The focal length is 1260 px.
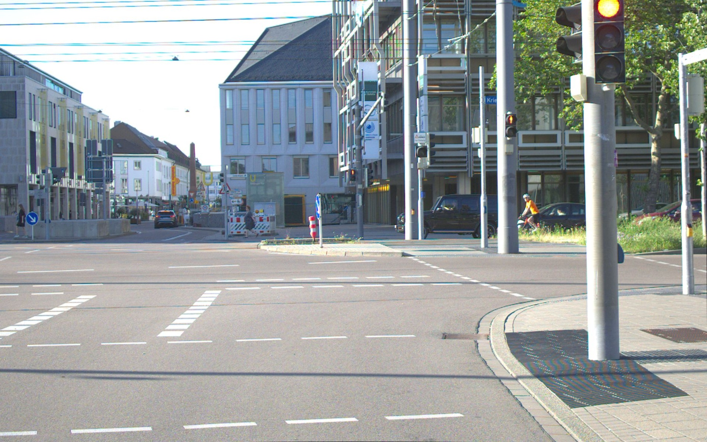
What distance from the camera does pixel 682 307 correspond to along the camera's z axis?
652 inches

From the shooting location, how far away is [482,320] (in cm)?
1534

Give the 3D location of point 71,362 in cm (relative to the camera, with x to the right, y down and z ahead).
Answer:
(-254, 132, 1148)

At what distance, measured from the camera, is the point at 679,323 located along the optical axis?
14.6 m

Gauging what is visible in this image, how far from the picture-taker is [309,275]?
23652 millimetres

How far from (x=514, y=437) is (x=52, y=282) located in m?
15.8

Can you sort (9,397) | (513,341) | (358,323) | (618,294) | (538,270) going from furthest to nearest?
(538,270), (618,294), (358,323), (513,341), (9,397)

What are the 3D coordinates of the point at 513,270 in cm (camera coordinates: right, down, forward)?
(315, 103, 2446)

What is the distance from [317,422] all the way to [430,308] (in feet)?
27.9

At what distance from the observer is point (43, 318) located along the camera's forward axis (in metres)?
15.9

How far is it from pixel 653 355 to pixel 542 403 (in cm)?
280

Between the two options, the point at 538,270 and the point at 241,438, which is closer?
the point at 241,438

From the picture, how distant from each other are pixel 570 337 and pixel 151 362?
4.64m

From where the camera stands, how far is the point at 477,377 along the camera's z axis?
10.8 m

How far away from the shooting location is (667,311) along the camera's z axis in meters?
16.0

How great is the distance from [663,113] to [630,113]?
6328mm

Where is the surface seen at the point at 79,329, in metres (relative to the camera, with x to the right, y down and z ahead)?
(-3.12, 1.29, 14.48)

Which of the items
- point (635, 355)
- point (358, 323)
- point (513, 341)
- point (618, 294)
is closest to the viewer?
point (635, 355)

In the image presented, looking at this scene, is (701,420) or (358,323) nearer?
(701,420)

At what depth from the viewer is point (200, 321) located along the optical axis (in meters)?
15.4

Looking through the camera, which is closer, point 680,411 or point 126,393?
point 680,411

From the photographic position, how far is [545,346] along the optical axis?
12908mm

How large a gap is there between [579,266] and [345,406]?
55.6ft
